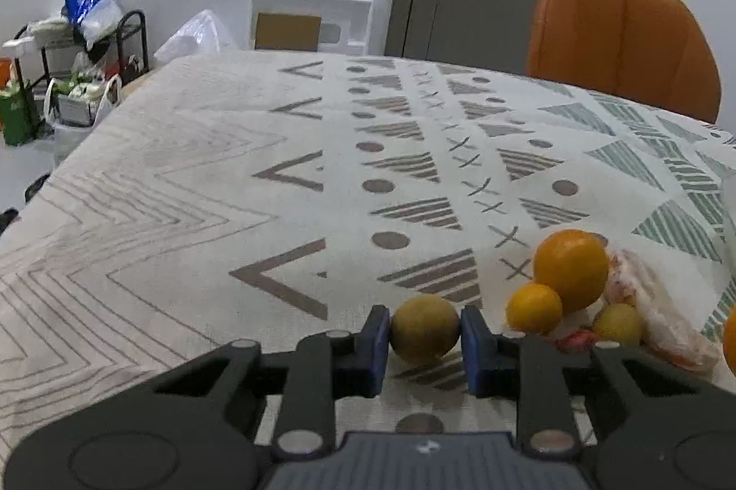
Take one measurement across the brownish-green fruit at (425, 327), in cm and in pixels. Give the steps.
Physical span ≈ 2.5 cm
Endpoints: (425, 294), (425, 365)
Span in the image = 365 - 294 = 71 px
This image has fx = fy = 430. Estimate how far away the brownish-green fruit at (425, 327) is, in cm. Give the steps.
Depth = focal length × physical span / span in the image = 430 × 2.5 / 71 = 15.1 cm
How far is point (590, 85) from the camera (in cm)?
69.9
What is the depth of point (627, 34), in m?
0.71
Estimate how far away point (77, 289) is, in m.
0.15
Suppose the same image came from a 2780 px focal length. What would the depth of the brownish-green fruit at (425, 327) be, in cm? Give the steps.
Depth = focal length × physical span / span in the image = 2780 × 2.5 / 71 = 97.9 cm
